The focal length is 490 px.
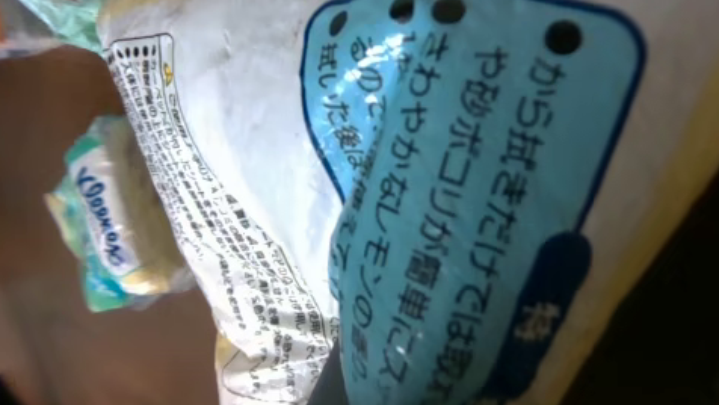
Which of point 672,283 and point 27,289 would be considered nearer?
point 672,283

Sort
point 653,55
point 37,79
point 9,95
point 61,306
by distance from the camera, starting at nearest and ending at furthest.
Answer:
point 653,55 < point 37,79 < point 9,95 < point 61,306

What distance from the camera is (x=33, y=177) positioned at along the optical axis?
293 mm

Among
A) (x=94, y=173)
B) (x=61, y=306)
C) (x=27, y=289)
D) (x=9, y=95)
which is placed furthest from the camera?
(x=27, y=289)

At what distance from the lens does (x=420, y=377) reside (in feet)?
0.200

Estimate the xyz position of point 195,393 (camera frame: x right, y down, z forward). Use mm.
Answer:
(-71, 83, 225)

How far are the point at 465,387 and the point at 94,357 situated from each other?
316 mm

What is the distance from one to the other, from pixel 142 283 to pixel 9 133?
221mm

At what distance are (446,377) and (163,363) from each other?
0.214 m

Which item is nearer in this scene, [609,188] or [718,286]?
[609,188]

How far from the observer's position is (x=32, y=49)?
19.6 centimetres

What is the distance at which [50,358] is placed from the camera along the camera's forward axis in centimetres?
39.1

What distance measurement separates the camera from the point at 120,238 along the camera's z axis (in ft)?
0.471

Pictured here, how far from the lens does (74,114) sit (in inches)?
8.90

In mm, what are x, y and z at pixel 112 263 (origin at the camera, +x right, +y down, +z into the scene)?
(-71, 17, 148)

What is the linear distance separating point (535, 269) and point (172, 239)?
11.8 centimetres

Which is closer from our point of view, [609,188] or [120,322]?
[609,188]

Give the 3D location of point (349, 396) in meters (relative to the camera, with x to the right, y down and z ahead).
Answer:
(-0.001, 0.025, 0.066)

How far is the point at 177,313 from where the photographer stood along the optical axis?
0.214 metres

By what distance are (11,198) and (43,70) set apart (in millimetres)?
141

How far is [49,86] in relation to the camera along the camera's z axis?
0.237 metres

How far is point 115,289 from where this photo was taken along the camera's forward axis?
166mm
